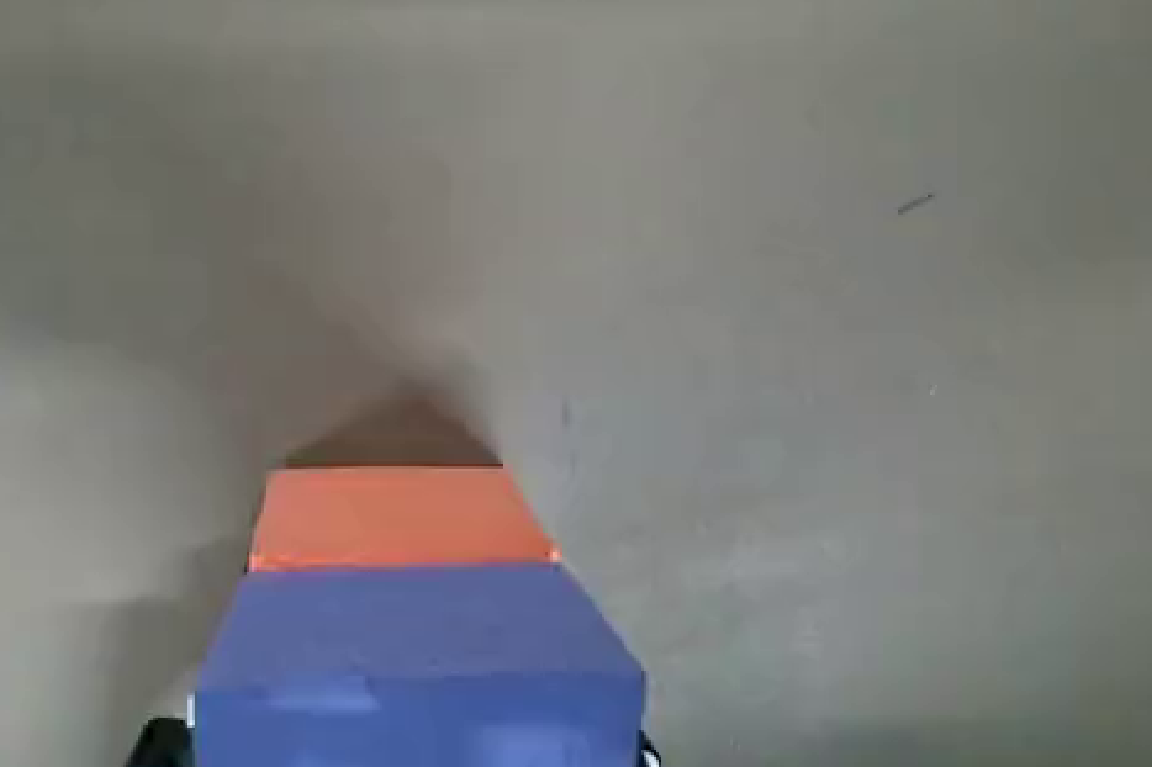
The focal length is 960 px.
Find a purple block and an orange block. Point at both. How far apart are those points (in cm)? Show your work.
Purple block: at (418, 746), depth ≈ 12.0 cm
Orange block: at (408, 516), depth ≈ 20.4 cm
Gap across the image ≈ 2.4 cm
Depth gap = 20.4 − 12.0 = 8.4 cm
Total distance = √(gap across the image² + depth gap²) = √(2.4² + 8.4²) = 8.7 cm
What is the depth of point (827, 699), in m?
0.271
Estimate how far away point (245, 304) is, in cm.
22.9
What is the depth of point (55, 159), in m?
0.217
